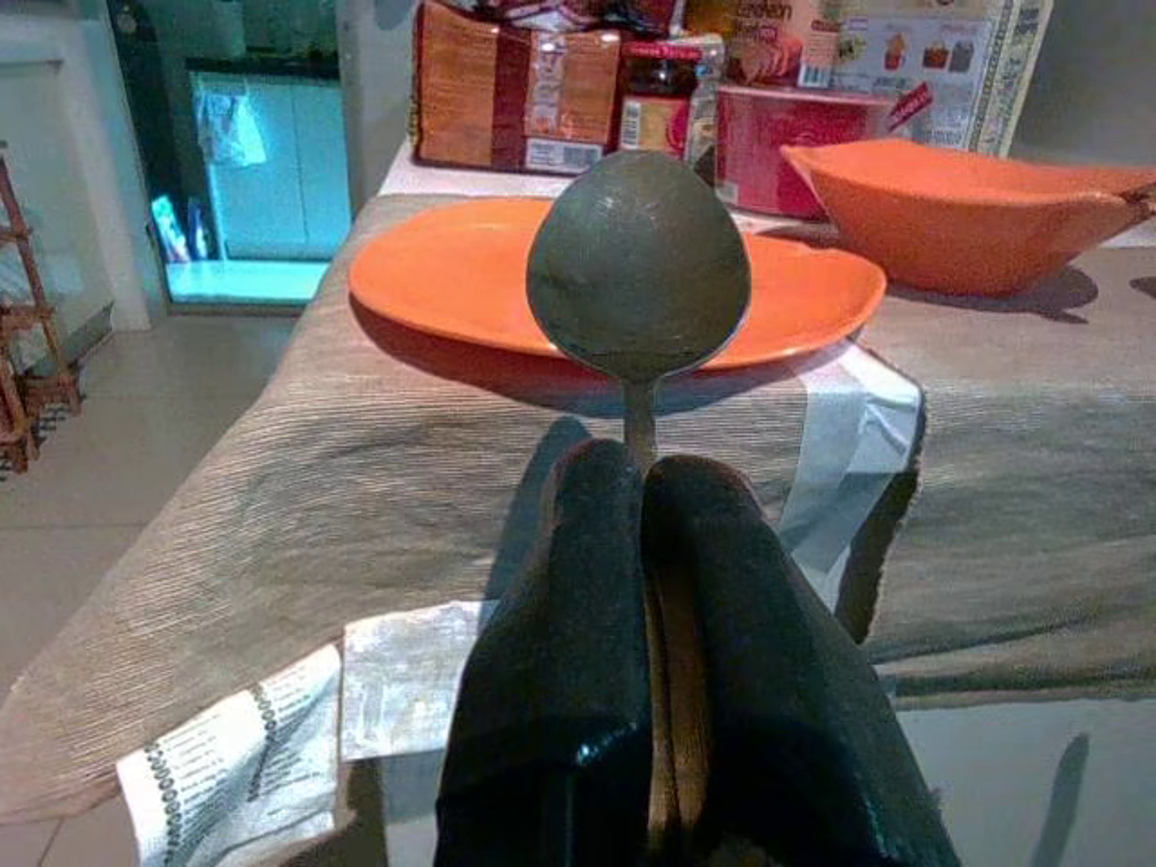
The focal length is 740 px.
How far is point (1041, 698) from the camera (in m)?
0.394
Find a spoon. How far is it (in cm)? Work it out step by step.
Pixel: (640, 270)
Edges: (567, 355), (739, 235)
Size in the image = √((739 − 567)² + (355 − 235)²) = 210 px
True size ≈ 4.1 cm
Depth = focal length × true size / size in the image = 740 × 4.1 / 210 = 14.4 cm
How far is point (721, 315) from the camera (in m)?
0.142
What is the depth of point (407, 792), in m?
0.363
